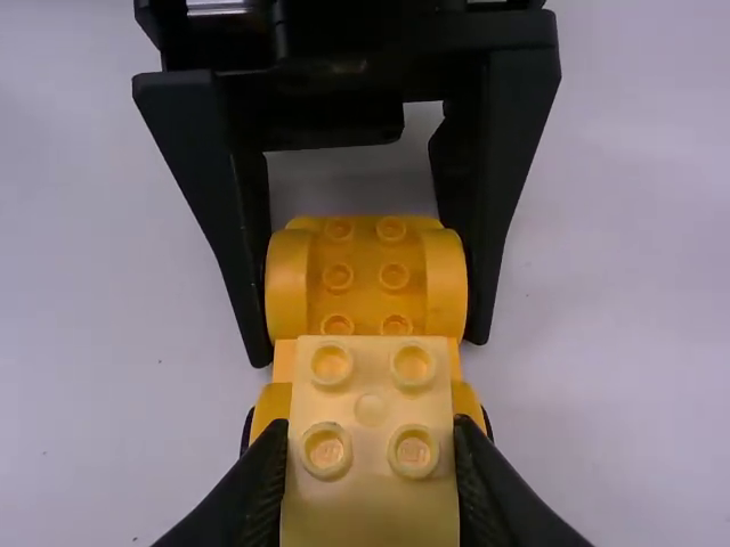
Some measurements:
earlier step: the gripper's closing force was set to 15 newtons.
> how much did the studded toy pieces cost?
can't tell from a photo
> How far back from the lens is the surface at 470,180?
Its depth is about 12.3 cm.
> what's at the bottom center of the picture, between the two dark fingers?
it's a pale yellow toy building block with round studs on top.
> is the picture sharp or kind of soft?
it's a bit soft, though the main shapes are still easy to make out.
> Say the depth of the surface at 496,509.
Approximately 5.9 cm.
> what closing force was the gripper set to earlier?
15 newtons
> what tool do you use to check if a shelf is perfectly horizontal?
a spirit level
